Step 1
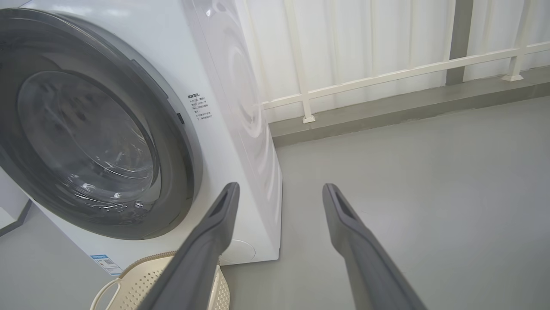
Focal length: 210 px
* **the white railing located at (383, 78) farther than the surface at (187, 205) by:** 78.0 centimeters.
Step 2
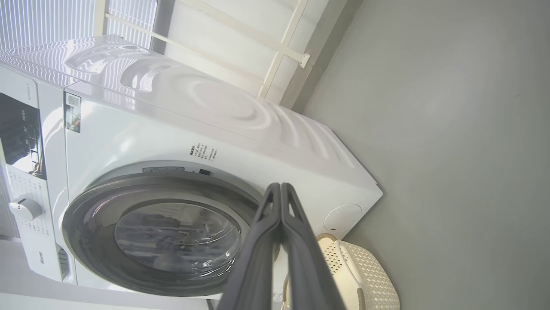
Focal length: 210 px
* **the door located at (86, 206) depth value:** 40.7 centimeters.
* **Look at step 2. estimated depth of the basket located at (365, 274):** 45.8 centimeters.
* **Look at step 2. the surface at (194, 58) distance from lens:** 122.1 centimeters.
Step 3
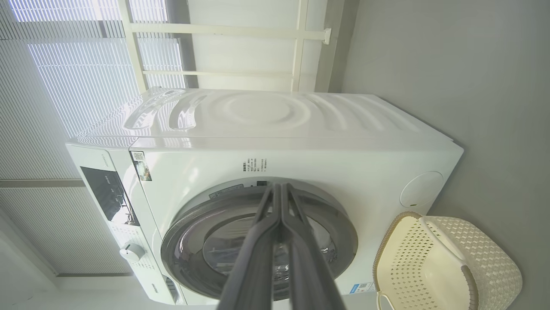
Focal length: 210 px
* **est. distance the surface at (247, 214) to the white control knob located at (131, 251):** 37.9 centimeters.
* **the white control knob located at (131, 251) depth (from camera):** 58.4 centimeters.
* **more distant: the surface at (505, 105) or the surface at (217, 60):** The surface at (217, 60).
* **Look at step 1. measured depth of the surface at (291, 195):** 90.2 centimeters.
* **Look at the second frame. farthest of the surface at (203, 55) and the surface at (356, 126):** The surface at (203, 55).
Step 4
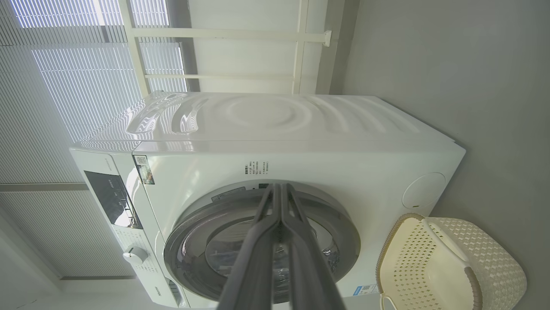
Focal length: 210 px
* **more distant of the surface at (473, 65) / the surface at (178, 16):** The surface at (178, 16).
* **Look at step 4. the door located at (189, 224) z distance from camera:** 45.0 centimeters.
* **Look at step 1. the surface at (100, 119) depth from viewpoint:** 44.2 centimeters.
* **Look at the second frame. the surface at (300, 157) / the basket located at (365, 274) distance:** 30.1 centimeters.
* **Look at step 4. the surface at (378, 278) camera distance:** 60.7 centimeters.
